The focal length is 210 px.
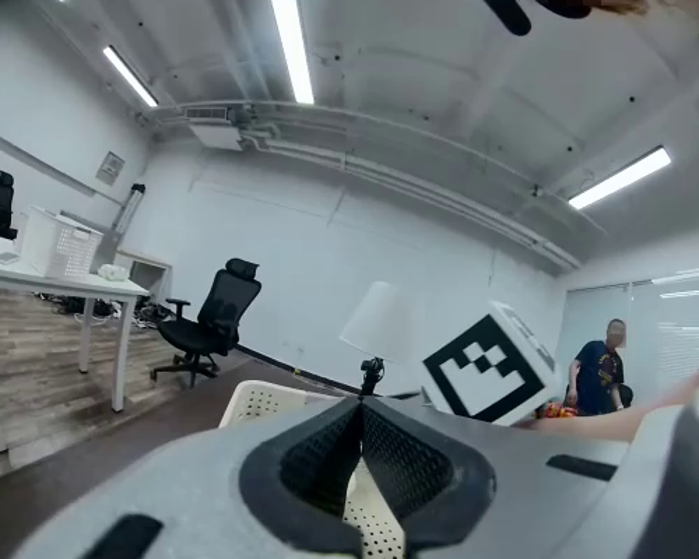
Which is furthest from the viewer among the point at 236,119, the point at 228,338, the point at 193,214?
the point at 193,214

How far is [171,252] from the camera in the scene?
285.4 centimetres

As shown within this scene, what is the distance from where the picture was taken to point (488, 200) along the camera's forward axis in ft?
8.932

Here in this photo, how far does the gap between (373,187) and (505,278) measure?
240.5cm

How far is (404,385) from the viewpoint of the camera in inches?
99.42

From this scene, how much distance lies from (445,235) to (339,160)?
1796mm

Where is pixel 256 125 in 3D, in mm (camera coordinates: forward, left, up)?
(2538, 1333, 2227)

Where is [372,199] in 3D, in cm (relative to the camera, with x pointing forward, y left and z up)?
(296.6, -32.9, 117.5)

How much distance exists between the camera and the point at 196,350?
1243mm

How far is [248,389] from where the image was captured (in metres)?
0.231

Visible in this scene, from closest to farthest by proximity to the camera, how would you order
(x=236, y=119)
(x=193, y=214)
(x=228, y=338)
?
(x=228, y=338) → (x=236, y=119) → (x=193, y=214)

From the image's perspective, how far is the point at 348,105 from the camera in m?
2.450

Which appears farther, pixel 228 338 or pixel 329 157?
pixel 329 157

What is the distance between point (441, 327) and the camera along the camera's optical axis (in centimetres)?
263.1

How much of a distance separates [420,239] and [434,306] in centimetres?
95.7

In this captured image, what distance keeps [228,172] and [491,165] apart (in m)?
4.050

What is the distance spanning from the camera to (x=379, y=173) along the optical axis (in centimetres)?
252.5

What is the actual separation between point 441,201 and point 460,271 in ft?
3.305

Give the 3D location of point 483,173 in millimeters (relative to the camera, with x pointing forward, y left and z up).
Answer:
(2468, -1829, 1496)

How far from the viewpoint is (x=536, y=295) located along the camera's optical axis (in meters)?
2.638

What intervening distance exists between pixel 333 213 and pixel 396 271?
1.207m

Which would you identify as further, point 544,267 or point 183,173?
point 183,173
